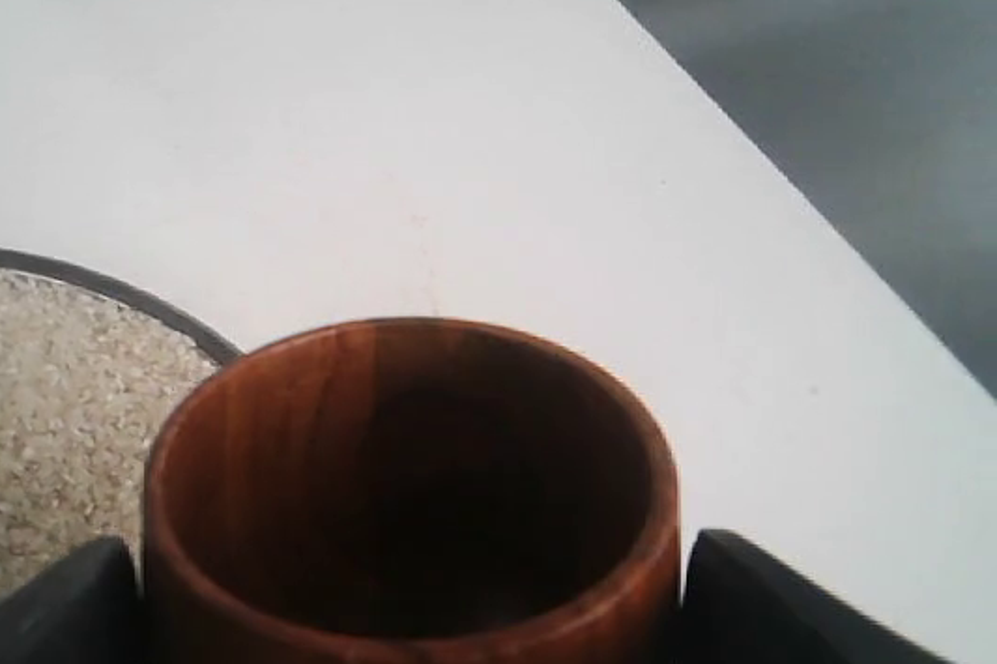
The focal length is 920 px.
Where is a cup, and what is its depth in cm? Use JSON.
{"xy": [412, 552], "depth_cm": 15.5}
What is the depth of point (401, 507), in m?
0.152
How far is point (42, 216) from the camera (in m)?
0.326
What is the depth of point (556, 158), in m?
0.427
